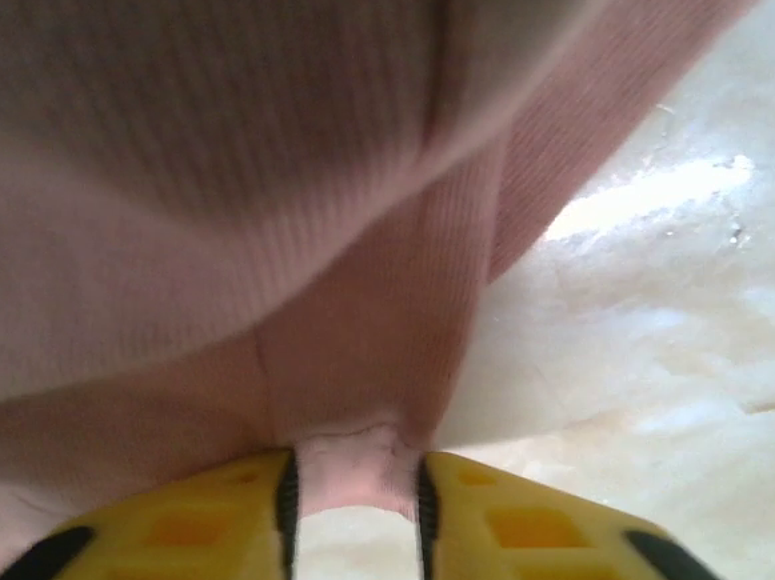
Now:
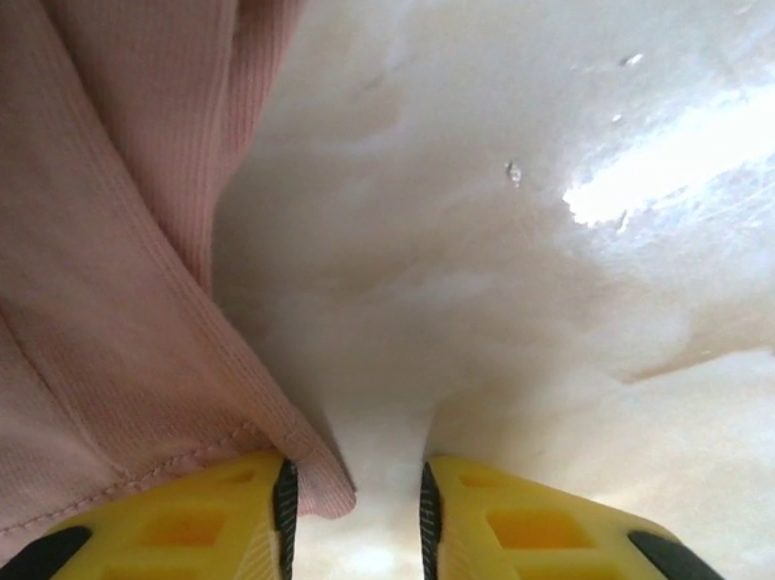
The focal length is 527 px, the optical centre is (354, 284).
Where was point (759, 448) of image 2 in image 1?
out of view
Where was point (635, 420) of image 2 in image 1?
[745, 439]
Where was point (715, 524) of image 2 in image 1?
[768, 529]
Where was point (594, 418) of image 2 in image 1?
[715, 434]
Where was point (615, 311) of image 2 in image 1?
[767, 350]
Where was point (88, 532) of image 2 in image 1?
on the gripper
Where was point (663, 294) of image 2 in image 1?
out of view
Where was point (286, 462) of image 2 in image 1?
on the gripper
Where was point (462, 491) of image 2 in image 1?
on the gripper
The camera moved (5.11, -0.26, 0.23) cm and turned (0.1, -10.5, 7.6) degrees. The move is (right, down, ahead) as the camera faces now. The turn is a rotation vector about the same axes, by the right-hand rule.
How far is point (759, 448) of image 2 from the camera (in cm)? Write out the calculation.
In image 1: out of view, so can't triangulate
Depth ≈ 8.2 cm
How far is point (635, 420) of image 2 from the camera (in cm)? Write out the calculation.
In image 1: (745, 439)
Lens distortion: small
Without the rotation = (745, 439) rotated by (-0.1, 10.5, -7.6) degrees = (943, 398)
Shift in x = 943 - 635 = 308 px
Pixels from centre = 943 - 354 = 589 px
Depth = (focal length × move right - pixels from centre × move ahead) / shift = (527 × 5.11 - 589 × 0.23) / 308 = (2692.97 - 135.47) / 308 = 2557.5 / 308 = 8.3 cm
